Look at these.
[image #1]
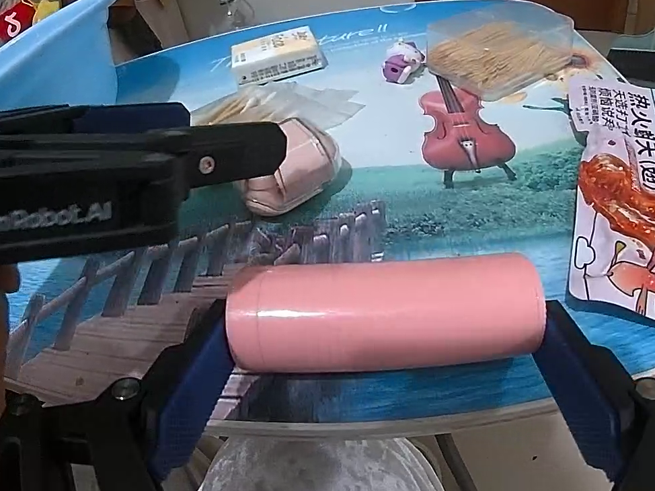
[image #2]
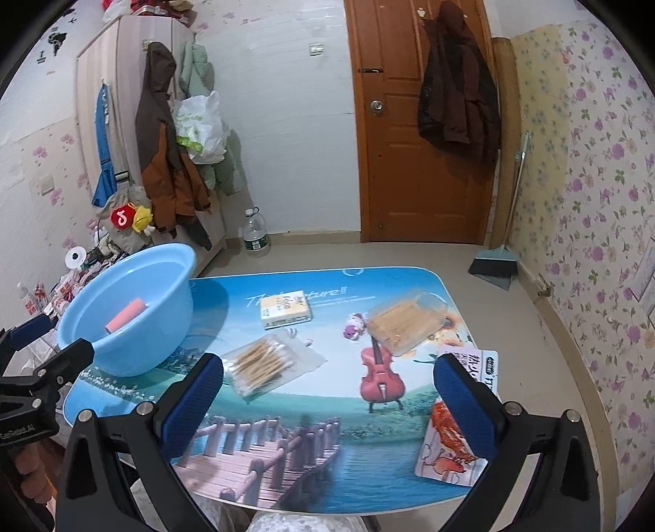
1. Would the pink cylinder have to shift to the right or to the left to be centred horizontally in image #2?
Right
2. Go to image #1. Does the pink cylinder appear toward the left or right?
Right
